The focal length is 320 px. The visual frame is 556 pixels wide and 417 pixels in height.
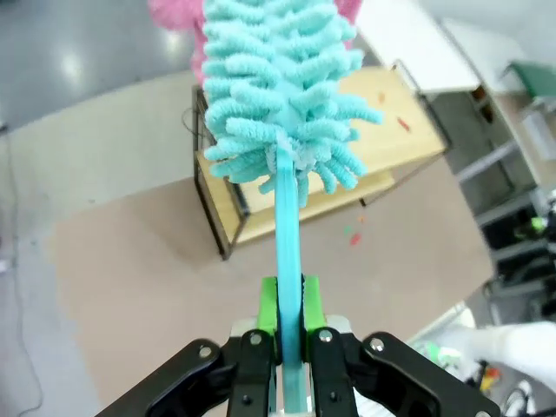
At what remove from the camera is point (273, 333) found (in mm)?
113

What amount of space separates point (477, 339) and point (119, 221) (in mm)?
1057

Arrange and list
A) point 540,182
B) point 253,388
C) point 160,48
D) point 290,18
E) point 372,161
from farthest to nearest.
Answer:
point 160,48
point 540,182
point 372,161
point 290,18
point 253,388

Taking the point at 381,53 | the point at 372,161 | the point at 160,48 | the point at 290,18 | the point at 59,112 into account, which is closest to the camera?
the point at 290,18

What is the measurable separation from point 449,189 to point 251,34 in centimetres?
101.3

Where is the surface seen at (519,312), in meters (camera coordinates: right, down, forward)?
(1.935, 0.796, 1.913)

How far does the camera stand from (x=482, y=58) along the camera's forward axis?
154.6 centimetres

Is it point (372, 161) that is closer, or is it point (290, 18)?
point (290, 18)

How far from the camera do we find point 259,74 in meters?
0.114

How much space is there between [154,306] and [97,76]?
70.13 inches

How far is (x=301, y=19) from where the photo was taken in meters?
0.114

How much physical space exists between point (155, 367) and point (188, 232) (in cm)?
31.9

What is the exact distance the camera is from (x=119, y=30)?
5.987 ft

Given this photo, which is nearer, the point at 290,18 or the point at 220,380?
the point at 220,380

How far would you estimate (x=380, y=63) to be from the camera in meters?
1.088

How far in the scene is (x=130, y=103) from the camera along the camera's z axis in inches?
67.04

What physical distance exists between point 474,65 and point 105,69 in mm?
2336

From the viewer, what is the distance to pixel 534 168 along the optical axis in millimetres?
1346

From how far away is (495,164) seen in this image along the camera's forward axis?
2452mm

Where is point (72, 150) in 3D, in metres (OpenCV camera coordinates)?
(-1.189, -0.359, 1.524)

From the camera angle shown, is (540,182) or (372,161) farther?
(540,182)

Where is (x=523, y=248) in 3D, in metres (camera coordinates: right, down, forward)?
(1.569, 0.224, 1.584)

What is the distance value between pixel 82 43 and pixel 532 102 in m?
3.205
